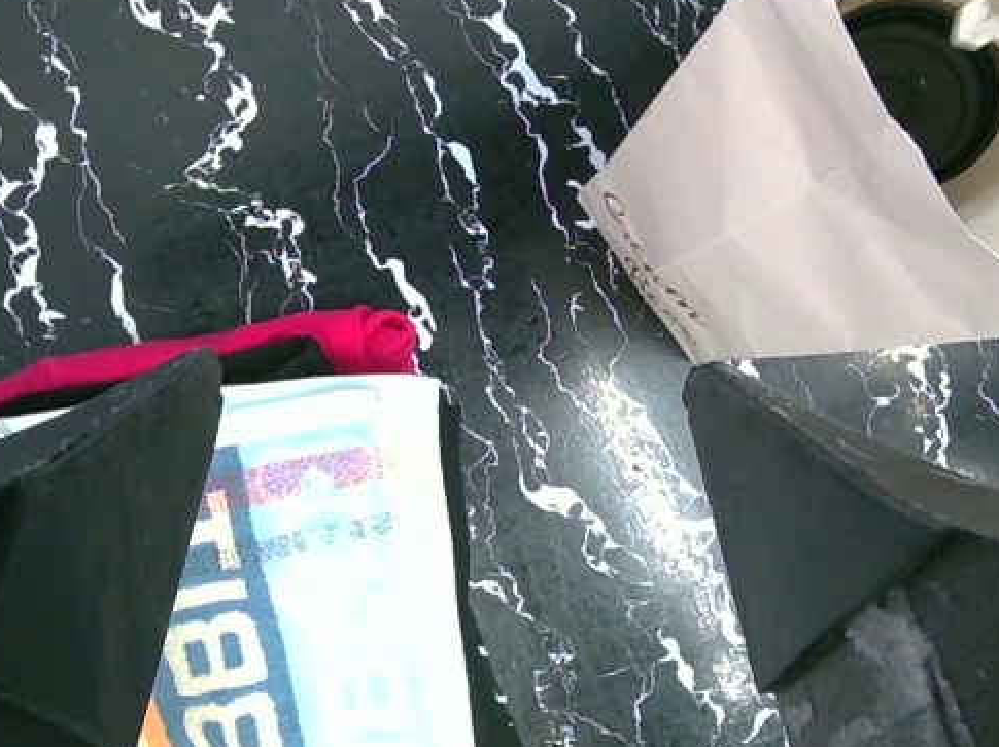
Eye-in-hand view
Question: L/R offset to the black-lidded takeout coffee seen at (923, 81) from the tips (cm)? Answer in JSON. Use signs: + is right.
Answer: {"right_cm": 19.7}

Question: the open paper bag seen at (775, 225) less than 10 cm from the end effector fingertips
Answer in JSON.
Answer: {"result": false}

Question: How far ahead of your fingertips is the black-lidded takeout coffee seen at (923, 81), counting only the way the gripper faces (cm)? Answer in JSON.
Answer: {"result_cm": 20.4}

